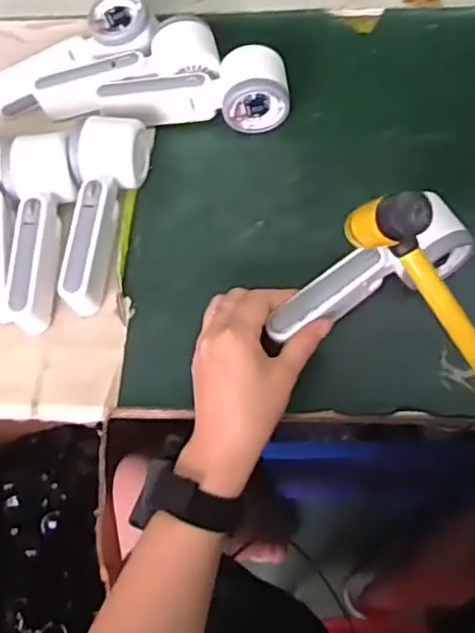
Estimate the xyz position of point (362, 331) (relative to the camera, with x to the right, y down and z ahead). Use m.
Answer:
(0.093, 0.011, 0.476)

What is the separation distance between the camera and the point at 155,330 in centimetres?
49.6

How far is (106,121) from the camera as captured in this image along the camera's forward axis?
0.506 meters

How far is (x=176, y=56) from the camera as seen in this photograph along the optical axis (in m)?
0.551

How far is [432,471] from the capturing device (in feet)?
3.180

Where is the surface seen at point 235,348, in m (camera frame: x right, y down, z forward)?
(-0.001, 0.020, 0.410)

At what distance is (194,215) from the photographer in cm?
53.4

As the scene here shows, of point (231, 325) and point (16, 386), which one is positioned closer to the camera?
point (231, 325)

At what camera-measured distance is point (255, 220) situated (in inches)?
20.68

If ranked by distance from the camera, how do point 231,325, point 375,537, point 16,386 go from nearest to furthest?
point 231,325 → point 16,386 → point 375,537

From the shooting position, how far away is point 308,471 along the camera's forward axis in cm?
104.4

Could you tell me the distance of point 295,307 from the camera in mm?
445

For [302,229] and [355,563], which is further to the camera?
[355,563]

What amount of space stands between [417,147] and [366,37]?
132mm

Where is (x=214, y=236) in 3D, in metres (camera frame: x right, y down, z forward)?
(-0.019, -0.066, 0.522)

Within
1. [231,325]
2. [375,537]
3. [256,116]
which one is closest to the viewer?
[231,325]

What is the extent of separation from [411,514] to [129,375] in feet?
2.230

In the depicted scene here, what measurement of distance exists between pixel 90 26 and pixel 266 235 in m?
0.255

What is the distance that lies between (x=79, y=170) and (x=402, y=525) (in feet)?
2.545

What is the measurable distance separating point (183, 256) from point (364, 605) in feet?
2.282

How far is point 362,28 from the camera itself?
602 mm

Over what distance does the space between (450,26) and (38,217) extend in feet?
1.379

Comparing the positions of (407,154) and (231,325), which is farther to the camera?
(407,154)
